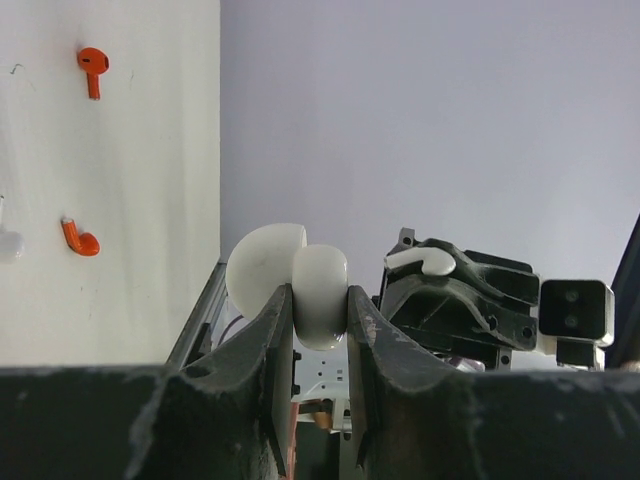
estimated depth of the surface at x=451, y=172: 0.796 meters
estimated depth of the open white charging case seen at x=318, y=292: 0.132 meters
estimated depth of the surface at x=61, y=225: 0.230 meters
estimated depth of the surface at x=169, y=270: 0.451 meters
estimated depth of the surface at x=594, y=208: 0.842 meters
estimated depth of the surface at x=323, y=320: 0.134 meters
